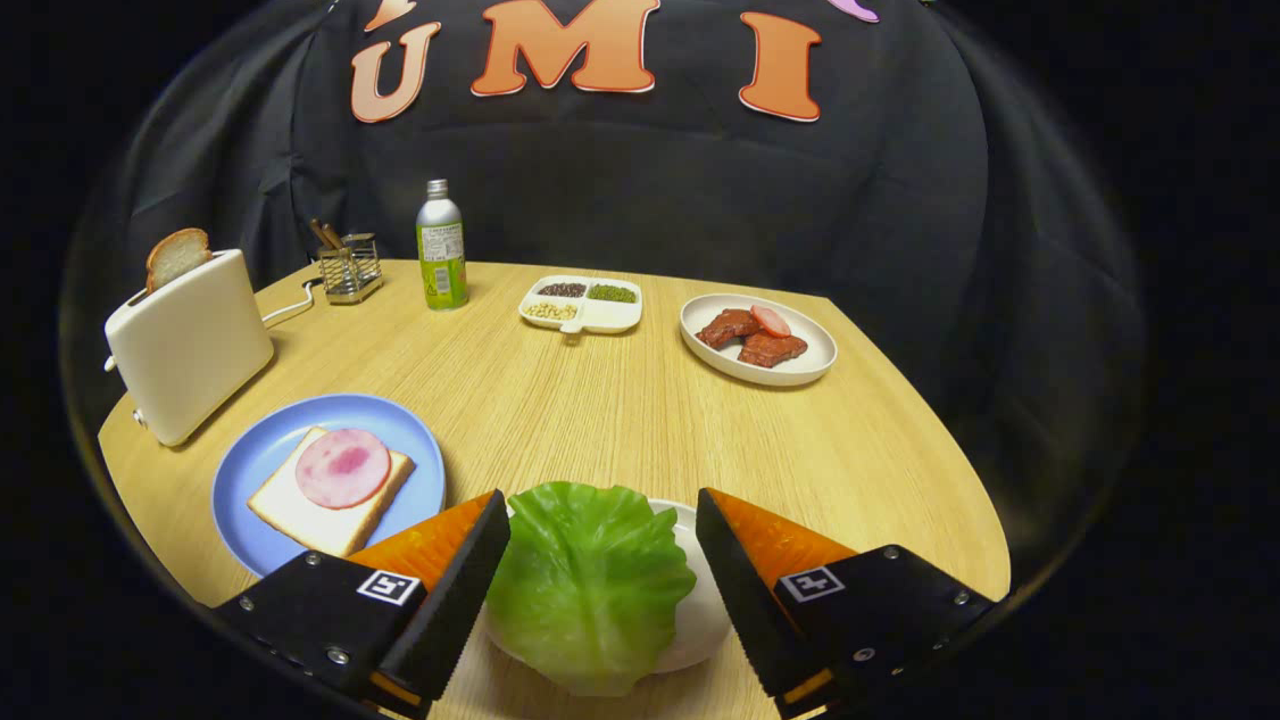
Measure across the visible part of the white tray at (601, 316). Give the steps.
Actual size ≈ 16.4 cm
Edges: (522, 298), (642, 311)
Size in the image = sqrt((642 - 522)^2 + (311 - 298)^2) = 121 px
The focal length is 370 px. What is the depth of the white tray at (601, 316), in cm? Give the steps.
Depth = focal length * actual size / size in the image = 370 * 16.4 / 121 = 50.1 cm
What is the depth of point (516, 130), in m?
0.60
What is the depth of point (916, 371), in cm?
68.5
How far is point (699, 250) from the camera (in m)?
0.68
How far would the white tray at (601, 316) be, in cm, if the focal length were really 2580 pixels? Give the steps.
Depth = focal length * actual size / size in the image = 2580 * 16.4 / 121 = 349.7 cm
